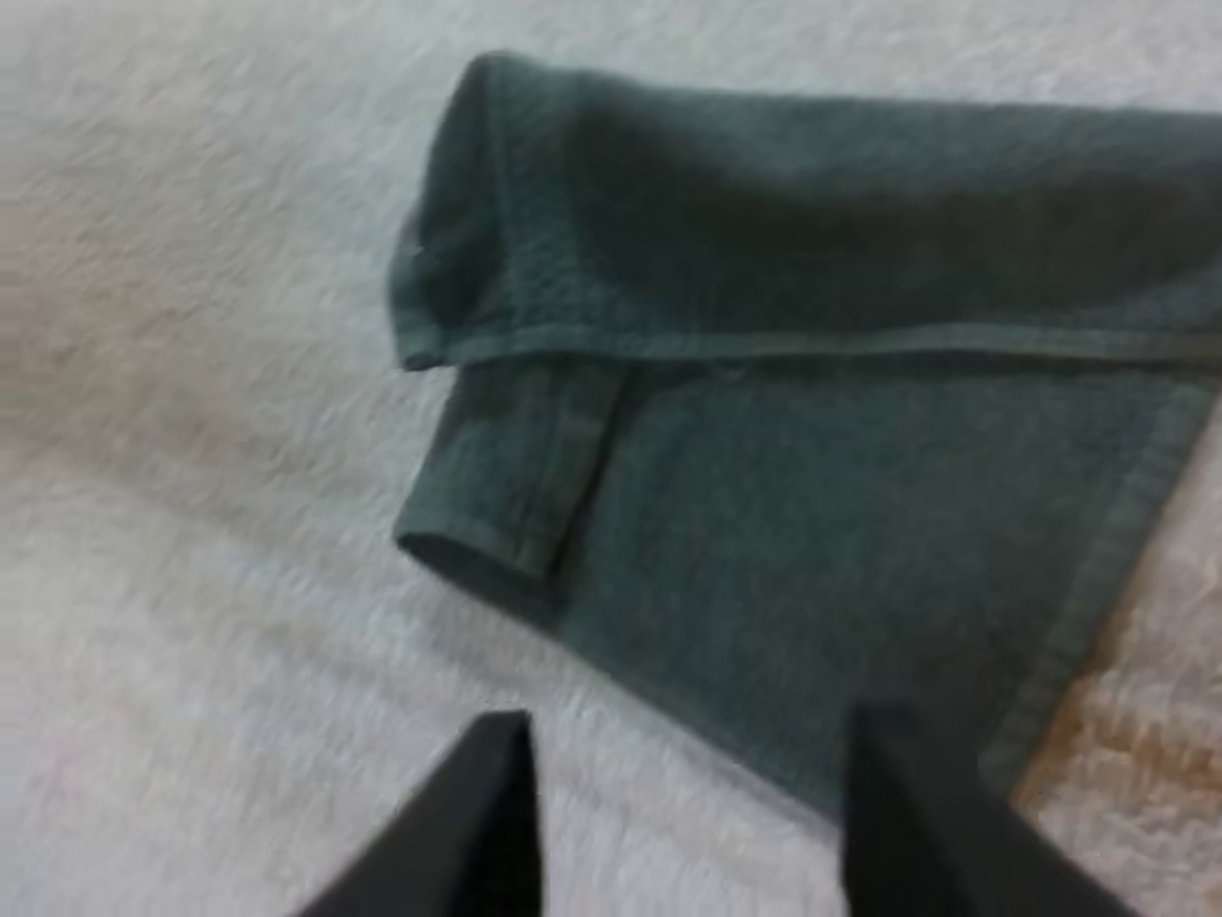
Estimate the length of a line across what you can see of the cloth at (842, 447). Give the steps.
Actual size ≈ 23.0 cm
Endpoints: (447, 413), (1174, 476)
Apparent size = √((1174 − 447)² + (476 − 413)²) = 730 px
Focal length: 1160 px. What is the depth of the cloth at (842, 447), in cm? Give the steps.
Distance from the camera = focal length × actual size / apparent size = 1160 × 23.0 / 730 = 36.5 cm
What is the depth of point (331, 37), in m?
0.480
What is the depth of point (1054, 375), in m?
0.338
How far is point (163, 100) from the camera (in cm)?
50.9
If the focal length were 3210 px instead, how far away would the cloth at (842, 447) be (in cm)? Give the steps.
Distance from the camera = focal length × actual size / apparent size = 3210 × 23.0 / 730 = 101.1 cm
